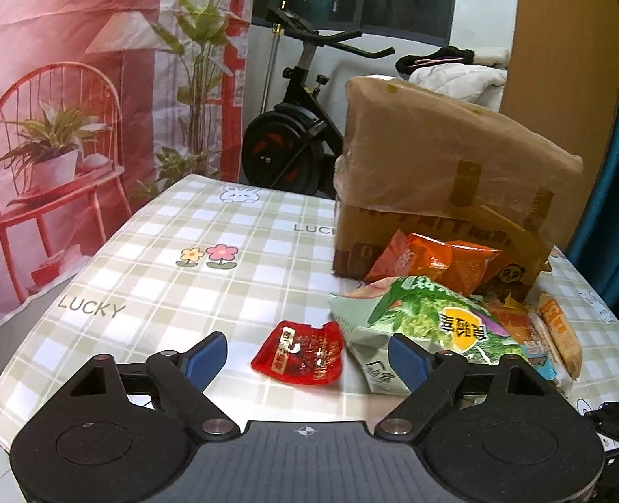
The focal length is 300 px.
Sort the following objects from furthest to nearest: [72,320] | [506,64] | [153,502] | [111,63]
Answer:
1. [506,64]
2. [111,63]
3. [72,320]
4. [153,502]

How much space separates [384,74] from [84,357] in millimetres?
1514

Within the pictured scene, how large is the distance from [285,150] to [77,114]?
0.928 meters

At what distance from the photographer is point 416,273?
0.250m

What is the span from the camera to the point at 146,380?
0.078 metres

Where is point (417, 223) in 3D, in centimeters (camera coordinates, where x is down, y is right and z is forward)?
(-3.1, 11.7, 31.6)

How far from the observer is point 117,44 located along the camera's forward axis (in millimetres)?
563

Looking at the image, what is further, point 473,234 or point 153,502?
point 473,234

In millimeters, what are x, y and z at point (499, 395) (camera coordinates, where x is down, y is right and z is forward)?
(39, 52, 65)

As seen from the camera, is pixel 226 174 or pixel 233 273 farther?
pixel 226 174

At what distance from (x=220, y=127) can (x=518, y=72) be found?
0.984 meters

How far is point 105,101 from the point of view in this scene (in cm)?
62.8

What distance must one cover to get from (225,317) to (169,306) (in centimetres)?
6.1

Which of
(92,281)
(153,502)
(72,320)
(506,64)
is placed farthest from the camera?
(506,64)

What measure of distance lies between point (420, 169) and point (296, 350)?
0.691ft

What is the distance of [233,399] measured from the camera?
21.6cm

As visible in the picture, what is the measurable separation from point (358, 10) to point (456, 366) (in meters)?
1.820

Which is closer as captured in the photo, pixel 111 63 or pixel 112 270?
pixel 112 270

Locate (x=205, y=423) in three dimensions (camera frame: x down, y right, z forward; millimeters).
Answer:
(39, -24, 58)

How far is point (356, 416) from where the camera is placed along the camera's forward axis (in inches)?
8.47

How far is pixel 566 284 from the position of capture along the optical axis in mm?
432

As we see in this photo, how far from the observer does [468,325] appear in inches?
6.99

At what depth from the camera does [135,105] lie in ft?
2.357
